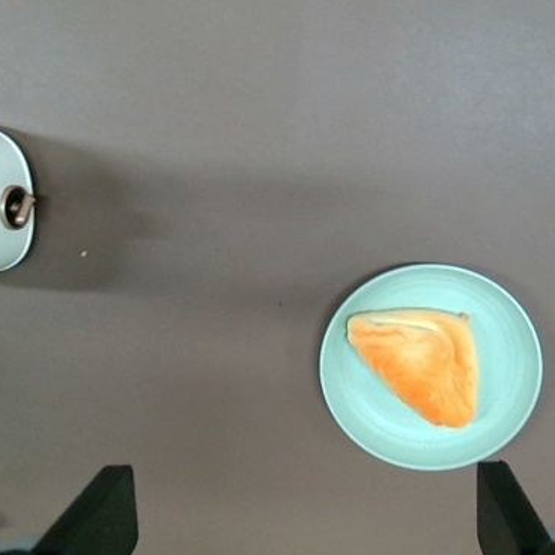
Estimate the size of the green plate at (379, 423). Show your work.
Actual size ≈ 20.1 cm
Opposite edges: (321, 367), (542, 367)
Size in the image = 542 − 321 = 221 px
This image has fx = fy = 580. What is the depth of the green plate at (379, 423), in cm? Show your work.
Depth = focal length × actual size / size in the image = 580 × 20.1 / 221 = 52.8 cm
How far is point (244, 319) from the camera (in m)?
0.554
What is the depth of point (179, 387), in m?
0.575
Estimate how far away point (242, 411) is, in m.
0.575
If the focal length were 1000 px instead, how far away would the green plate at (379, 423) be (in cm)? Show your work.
Depth = focal length × actual size / size in the image = 1000 × 20.1 / 221 = 91.0 cm
